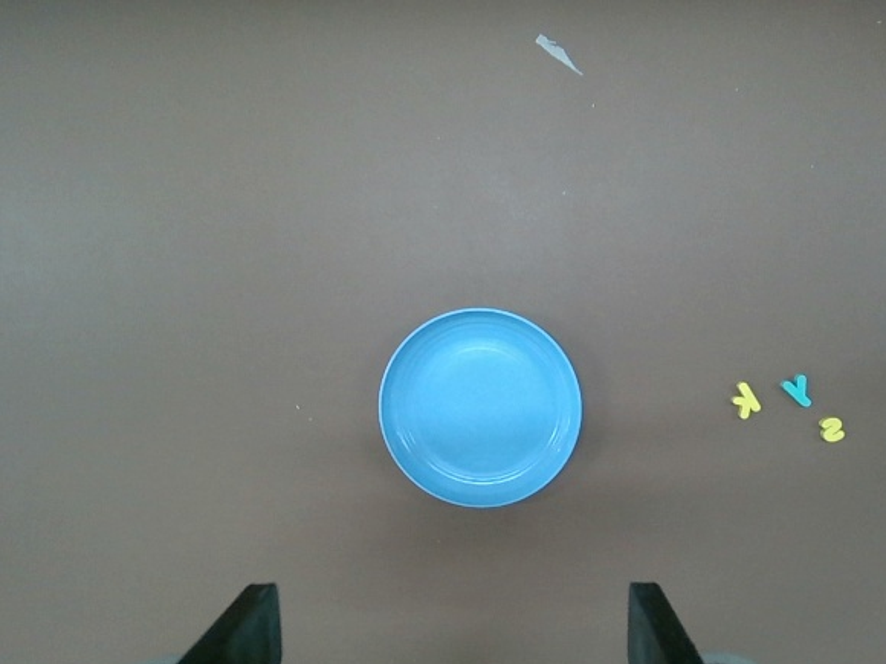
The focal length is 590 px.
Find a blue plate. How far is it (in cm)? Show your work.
Location: (480, 408)
Edges: (409, 336), (552, 479)
Size in pixels = √((552 − 409)² + (479 − 336)²) = 202 px
True size ≈ 19.9 cm
Distance = focal length × true size / size in pixels = 590 × 19.9 / 202 = 58.1 cm
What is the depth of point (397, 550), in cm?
62.4
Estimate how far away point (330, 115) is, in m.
0.571
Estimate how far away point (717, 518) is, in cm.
60.4
